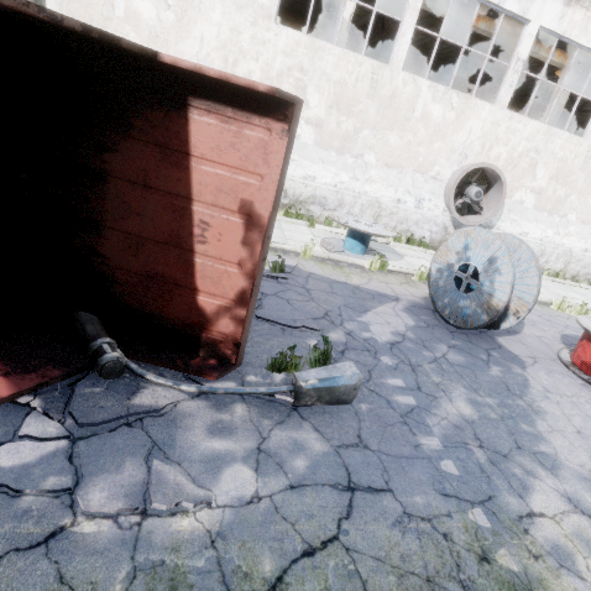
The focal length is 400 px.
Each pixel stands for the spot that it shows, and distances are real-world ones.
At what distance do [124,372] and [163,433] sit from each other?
0.86 metres

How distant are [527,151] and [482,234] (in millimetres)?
8847

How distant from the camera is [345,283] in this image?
348 inches

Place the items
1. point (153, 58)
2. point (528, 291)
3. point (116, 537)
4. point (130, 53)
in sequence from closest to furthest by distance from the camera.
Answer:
point (116, 537)
point (153, 58)
point (130, 53)
point (528, 291)

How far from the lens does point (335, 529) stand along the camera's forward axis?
10.8 feet

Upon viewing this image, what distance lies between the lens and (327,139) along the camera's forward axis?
12.6m

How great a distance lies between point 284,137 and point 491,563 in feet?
13.9

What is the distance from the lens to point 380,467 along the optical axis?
4005 millimetres

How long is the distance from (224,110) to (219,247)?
1366mm

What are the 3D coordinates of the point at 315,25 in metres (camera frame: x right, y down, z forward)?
(1.46, -18.68, 26.69)

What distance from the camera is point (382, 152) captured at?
13016 mm

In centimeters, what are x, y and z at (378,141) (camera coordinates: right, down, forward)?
(281, -516, 1285)

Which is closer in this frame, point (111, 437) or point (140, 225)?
point (111, 437)

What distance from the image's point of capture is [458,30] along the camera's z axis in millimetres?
20604

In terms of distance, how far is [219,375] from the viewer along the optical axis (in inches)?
181

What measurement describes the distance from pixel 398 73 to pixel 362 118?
1722 mm

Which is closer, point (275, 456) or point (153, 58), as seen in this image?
point (153, 58)

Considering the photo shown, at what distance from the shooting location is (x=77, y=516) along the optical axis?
299cm

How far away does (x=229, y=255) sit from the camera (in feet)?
14.2

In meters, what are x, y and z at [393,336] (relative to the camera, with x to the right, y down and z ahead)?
(1.76, 0.72, 6.90)

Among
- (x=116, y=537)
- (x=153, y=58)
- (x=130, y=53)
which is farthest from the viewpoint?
(x=130, y=53)

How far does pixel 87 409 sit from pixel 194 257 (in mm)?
1746

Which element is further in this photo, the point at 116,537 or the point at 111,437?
the point at 111,437
